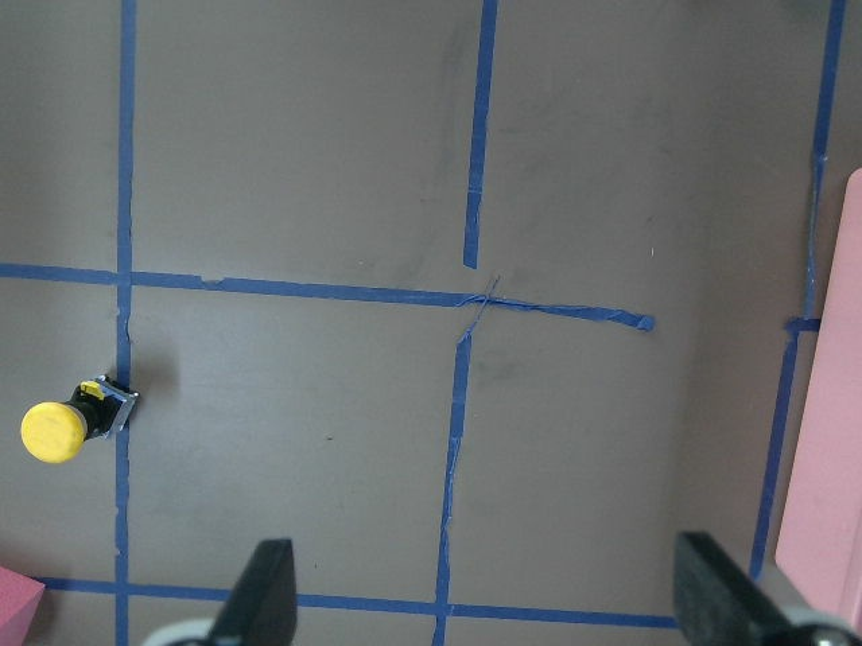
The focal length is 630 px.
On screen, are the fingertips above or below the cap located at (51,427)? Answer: In the photo, the fingertips are below the cap located at (51,427).
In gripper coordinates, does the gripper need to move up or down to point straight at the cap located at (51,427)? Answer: In gripper coordinates, pointing straight at the cap located at (51,427) requires the gripper to move down.
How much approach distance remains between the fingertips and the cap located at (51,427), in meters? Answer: The cap located at (51,427) lies ahead of the gripper tips, along the gripper axis, by 0.214 m.
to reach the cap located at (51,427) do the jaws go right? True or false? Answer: false
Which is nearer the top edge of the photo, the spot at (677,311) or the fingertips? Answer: The spot at (677,311) is closer to the top edge than the fingertips.
